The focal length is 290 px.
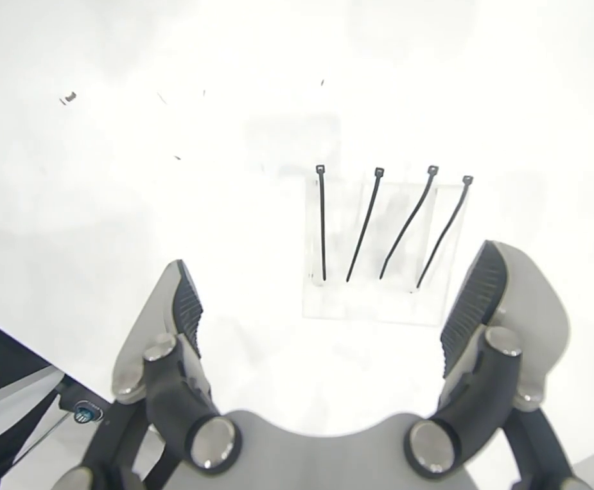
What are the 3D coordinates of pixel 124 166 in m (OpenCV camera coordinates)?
(-0.122, -0.057, 0.218)

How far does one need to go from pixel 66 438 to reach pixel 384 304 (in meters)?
1.78

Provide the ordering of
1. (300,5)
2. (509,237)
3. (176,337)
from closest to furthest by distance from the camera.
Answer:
(176,337), (300,5), (509,237)

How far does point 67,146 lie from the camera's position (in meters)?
0.22

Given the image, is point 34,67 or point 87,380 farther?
point 87,380

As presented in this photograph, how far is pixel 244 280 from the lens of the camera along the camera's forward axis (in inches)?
9.32

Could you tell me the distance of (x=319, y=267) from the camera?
0.23m

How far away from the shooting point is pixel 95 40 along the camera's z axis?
0.19 meters

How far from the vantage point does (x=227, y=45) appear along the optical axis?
0.18 meters

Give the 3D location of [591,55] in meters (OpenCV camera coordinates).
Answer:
(0.181, -0.116, 0.156)

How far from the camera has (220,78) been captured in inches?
7.49

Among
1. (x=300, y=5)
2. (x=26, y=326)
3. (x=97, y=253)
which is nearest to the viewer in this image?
(x=300, y=5)

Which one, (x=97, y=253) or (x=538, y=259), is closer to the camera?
(x=538, y=259)

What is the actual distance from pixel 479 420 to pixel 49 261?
30.4 cm

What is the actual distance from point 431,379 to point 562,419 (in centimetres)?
12.8

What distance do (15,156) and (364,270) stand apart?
26.4cm

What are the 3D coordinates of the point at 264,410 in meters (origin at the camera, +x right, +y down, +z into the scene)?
(-0.028, 0.156, 0.277)

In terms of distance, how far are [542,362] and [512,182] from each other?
0.17m

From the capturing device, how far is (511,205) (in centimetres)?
19.1

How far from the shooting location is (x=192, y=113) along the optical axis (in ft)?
0.66

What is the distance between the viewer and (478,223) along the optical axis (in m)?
0.20
